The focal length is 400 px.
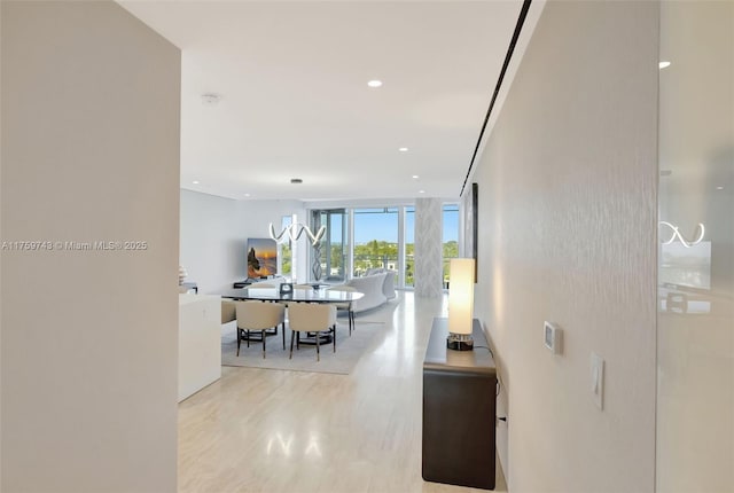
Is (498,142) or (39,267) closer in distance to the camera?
(39,267)

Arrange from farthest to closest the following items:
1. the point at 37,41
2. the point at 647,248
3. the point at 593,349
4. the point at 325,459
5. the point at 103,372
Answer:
the point at 325,459 > the point at 103,372 > the point at 37,41 > the point at 593,349 > the point at 647,248

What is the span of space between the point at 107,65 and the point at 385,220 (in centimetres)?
1118

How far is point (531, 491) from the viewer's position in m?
1.82

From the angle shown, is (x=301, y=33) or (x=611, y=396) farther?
(x=301, y=33)

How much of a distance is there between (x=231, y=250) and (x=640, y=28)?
34.3 feet

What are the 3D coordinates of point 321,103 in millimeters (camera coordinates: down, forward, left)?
(-1069, 3025, 339)

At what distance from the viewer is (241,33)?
1973mm

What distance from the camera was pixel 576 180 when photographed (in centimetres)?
124

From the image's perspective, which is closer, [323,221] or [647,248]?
[647,248]

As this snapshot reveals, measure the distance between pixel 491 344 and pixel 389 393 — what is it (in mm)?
1291

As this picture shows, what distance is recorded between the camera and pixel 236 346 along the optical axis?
228 inches

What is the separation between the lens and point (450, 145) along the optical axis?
4383mm

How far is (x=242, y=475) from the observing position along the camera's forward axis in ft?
8.70

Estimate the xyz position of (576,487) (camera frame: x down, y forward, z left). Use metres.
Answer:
(0.72, 1.21, -0.63)

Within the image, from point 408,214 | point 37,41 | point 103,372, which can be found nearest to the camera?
point 37,41

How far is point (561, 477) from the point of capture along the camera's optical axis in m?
1.36

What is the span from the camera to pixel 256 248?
36.6ft

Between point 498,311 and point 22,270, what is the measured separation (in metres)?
2.72

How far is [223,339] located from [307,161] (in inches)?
120

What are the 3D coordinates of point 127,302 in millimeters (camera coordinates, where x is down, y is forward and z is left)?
(251, 1820, 1077)

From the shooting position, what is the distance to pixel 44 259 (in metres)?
1.46

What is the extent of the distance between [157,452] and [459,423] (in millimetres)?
1707
